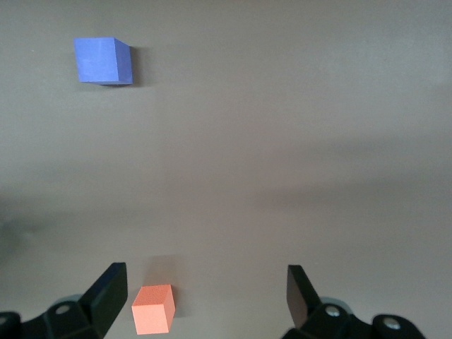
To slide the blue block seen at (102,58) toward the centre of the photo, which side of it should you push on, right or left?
left
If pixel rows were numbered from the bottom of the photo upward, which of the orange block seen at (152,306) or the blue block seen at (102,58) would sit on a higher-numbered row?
the blue block
